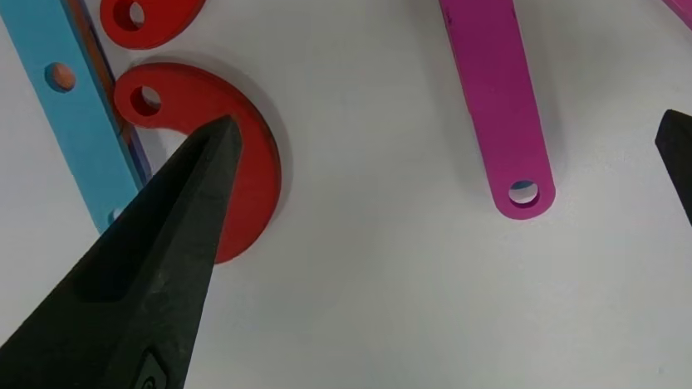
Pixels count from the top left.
Relative to the camera, the blue bar located at (x=44, y=39) sits at a depth of 16.9 cm.
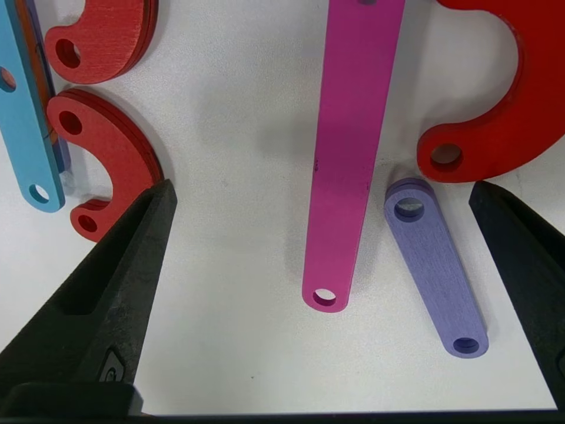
Relative to the camera, the red curve located at (x=542, y=100) sits at a depth of 10.1 cm.
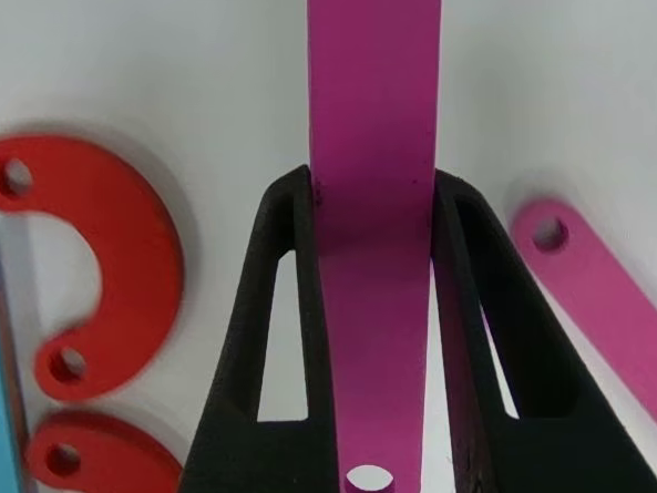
Relative to the camera, the surface at (x=208, y=271) sits at a depth of 18.8 cm.
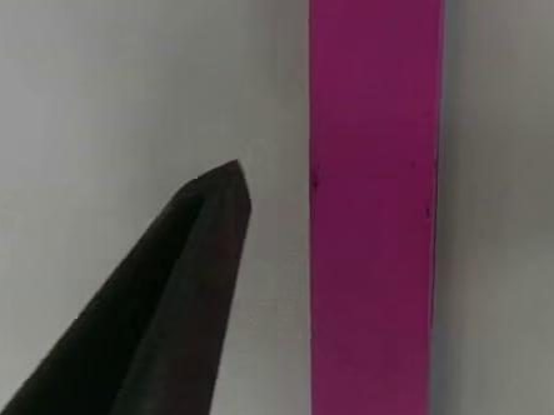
Relative to the camera, the pink bar located at (x=374, y=155) sits at a depth of 12.2 cm.
